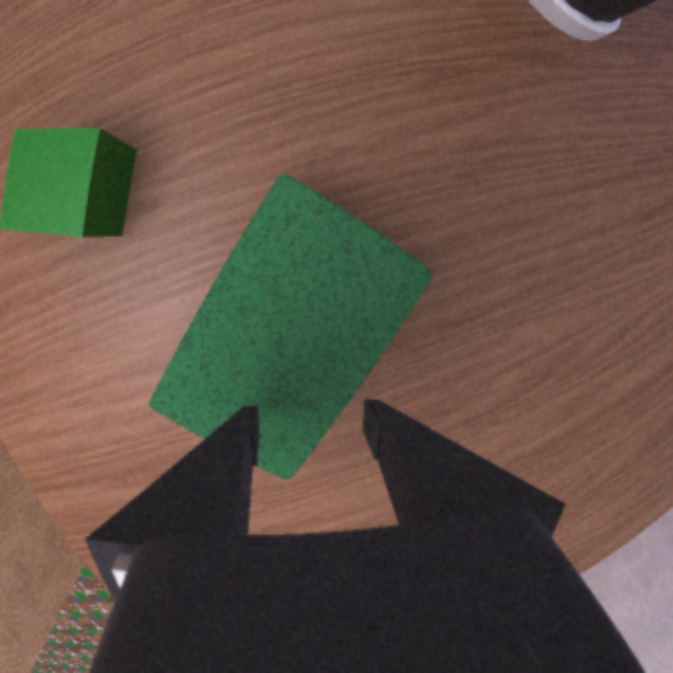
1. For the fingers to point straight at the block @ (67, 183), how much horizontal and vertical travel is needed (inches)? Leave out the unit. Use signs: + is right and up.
(-3.8, +3.7)
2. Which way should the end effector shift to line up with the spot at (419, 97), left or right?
right
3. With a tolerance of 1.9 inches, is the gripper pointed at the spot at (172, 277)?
no
